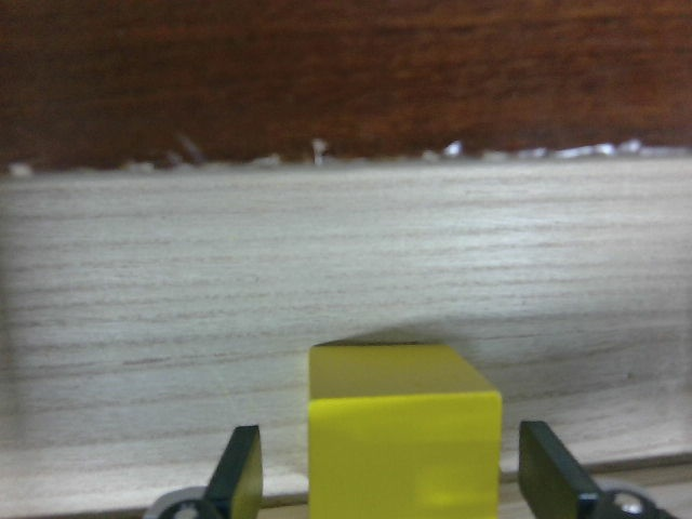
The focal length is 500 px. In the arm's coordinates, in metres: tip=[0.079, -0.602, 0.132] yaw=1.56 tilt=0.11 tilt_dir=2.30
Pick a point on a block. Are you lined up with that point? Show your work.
Block: at (404, 427)
Going straight down, the gripper lands at: (387, 441)
Gap right in the image ≈ 0.000 m
Gap up in the image ≈ 0.015 m
Image right, in the arm's axes = (cos(yaw), sin(yaw)) = (cos(1.56), sin(1.56)) = (0.011, 1.000)
Image up, in the arm's axes = (-sin(yaw), cos(yaw)) = (-1.000, 0.011)
Move = gap right × image right + gap up × image up = 0.000 × (0.011, 1.000) + 0.015 × (-1.000, 0.011) = (-0.015, 0.000) m
Target = tip + move = (0.079, -0.602) + (-0.015, 0.000) = (0.064, -0.602) m
Length of the move = √((-0.015)² + 0.000²) = 0.015 m
Lined up (within 0.02 m)? 0.015 < 0.02, so yes
